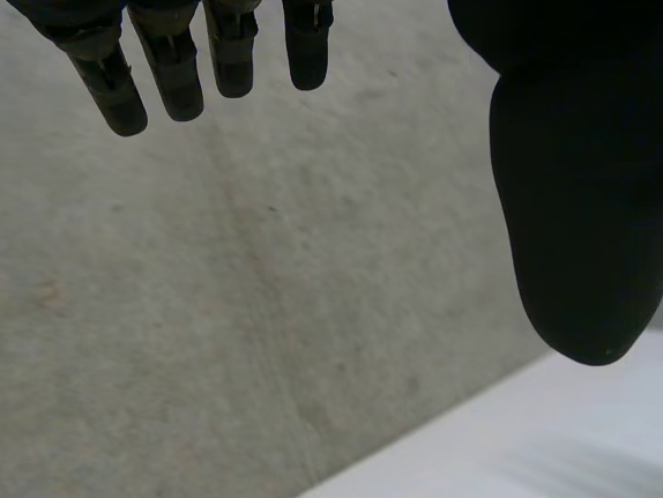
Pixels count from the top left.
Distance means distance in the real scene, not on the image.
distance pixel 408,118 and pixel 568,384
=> 53.0 cm
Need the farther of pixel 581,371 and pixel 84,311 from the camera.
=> pixel 581,371
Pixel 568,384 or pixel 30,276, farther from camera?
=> pixel 568,384
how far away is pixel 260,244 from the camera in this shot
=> 69.3 cm
